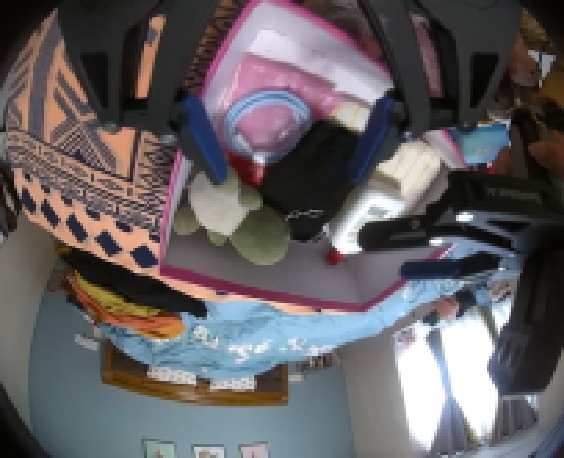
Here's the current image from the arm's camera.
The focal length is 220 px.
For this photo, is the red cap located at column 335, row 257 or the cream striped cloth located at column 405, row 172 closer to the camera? cream striped cloth
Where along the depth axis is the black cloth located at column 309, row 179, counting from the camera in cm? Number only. 19.1
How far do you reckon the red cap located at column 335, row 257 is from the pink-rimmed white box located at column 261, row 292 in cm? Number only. 14.2
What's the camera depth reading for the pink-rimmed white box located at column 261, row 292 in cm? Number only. 24.3
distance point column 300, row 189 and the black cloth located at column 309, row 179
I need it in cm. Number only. 1.4
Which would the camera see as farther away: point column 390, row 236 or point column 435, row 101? point column 390, row 236
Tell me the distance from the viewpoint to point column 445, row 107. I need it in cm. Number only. 5.8
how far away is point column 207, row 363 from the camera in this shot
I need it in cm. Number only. 123.4
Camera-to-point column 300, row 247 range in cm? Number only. 33.0
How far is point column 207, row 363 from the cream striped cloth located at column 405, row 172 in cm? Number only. 155.3
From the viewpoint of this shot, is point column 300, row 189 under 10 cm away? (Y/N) N
